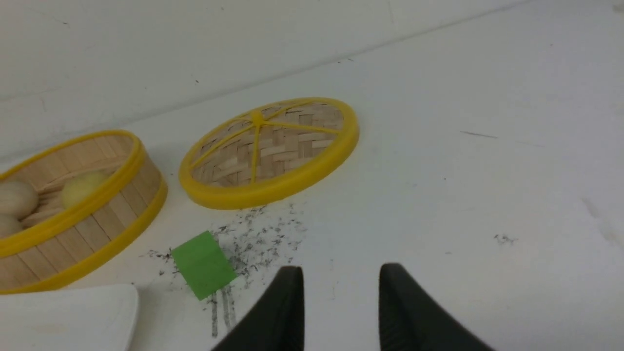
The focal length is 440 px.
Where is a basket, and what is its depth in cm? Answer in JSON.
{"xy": [276, 149], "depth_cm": 47.7}
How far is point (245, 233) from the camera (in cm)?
41.5
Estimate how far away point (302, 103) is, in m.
0.57
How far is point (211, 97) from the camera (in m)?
0.77
